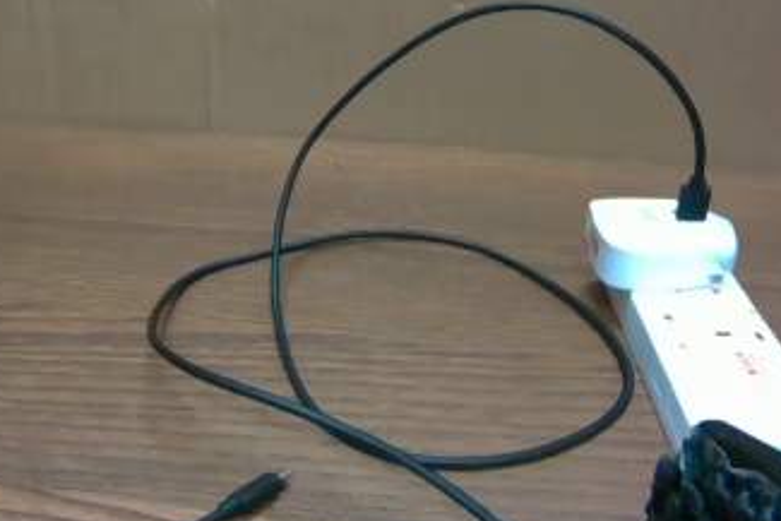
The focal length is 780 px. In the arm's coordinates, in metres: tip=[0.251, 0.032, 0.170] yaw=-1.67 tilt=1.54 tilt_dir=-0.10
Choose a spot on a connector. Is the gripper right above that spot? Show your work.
Connector: pixel (260, 488)
Spot straight below the gripper: below the picture
Error right in the picture ≈ -0.016 m
Error up in the picture ≈ 0.149 m
Picture right, in the arm's axes = (cos(yaw), sin(yaw)) = (cos(-1.67), sin(-1.67)) = (-0.099, -0.995)
Picture up, in the arm's axes = (-sin(yaw), cos(yaw)) = (0.995, -0.099)
Move = error right × picture right + error up × picture up = -0.016 × (-0.099, -0.995) + 0.149 × (0.995, -0.099) = (0.150, 0.001) m
Target = tip + move = (0.251, 0.032) + (0.150, 0.001) = (0.401, 0.033) m
Length of the move = √(0.150² + 0.001²) = 0.150 m
Lined up (within 0.02 m)? 0.150 ≥ 0.02, so no
